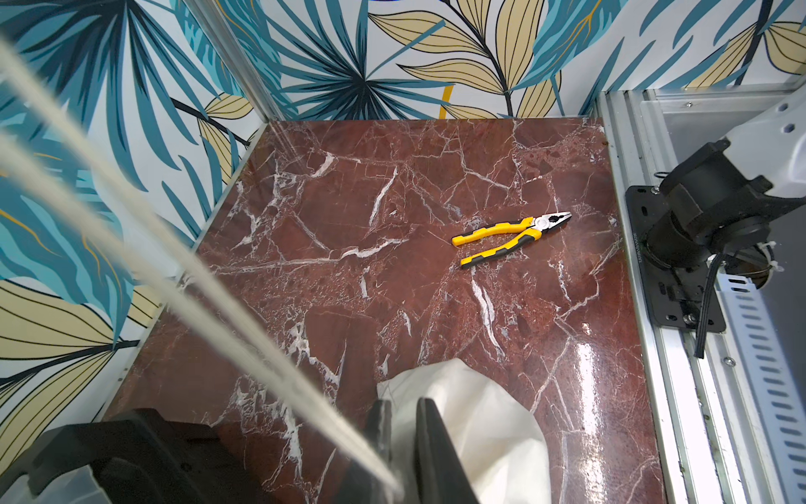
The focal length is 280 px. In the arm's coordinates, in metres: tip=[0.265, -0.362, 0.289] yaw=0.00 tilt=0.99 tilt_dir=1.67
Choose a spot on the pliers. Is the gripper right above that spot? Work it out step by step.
Pliers: pixel (533, 226)
Going straight down, the gripper lands at: (438, 418)
Error right in the picture ~ 0.156 m
Error up in the picture ~ 0.231 m
Picture right, in the arm's axes = (cos(yaw), sin(yaw)) = (cos(0.00), sin(0.00)) = (1.000, 0.000)
Picture up, in the arm's axes = (-sin(yaw), cos(yaw)) = (0.000, 1.000)
Move = error right * picture right + error up * picture up = 0.156 * (1.000, 0.000) + 0.231 * (0.000, 1.000) = (0.156, 0.231) m
New position = tip + move = (0.265, -0.362) + (0.156, 0.231) = (0.421, -0.131) m
Length of the move = sqrt(0.156**2 + 0.231**2) = 0.279 m
Lined up (within 0.02 m)? 0.279 >= 0.02, so no
